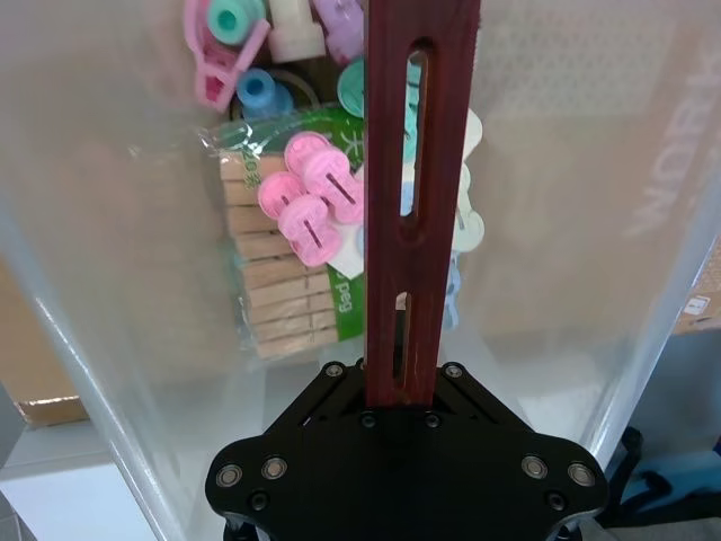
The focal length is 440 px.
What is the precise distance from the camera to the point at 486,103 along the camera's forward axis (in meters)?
0.270

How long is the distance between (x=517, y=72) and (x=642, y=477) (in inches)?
76.00

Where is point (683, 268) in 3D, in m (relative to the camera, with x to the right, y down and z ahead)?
(0.288, -0.002, 0.388)

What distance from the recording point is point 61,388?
0.325 meters

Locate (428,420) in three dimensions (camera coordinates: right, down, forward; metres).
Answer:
(0.020, 0.042, 0.125)

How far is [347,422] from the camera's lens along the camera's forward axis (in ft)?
0.407

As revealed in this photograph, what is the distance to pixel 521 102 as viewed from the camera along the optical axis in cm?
27.6

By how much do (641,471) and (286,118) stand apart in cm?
199.5

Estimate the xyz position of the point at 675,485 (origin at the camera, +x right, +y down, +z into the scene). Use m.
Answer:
(1.197, 0.809, 1.654)

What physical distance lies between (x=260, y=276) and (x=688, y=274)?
377mm

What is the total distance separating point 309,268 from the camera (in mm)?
262

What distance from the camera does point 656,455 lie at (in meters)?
1.616

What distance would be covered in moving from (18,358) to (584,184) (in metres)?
0.418

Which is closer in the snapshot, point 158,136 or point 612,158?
point 158,136

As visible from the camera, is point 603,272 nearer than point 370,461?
No

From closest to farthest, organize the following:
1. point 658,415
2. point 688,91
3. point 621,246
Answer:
point 688,91 < point 621,246 < point 658,415

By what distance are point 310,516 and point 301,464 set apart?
0.049ft

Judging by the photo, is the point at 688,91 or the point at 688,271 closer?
the point at 688,91

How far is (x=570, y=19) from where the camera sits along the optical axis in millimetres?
258

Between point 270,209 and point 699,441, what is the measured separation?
2.023m

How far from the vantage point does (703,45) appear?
0.925ft

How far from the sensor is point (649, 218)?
34.9cm

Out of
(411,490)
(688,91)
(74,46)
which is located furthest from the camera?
(688,91)
